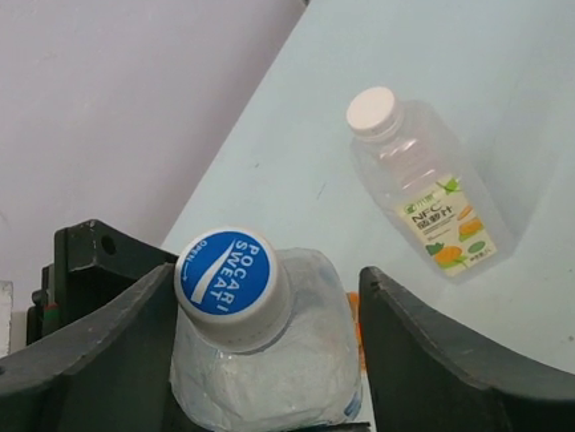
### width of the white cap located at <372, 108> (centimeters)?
3.9

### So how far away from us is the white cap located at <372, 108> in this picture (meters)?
0.373

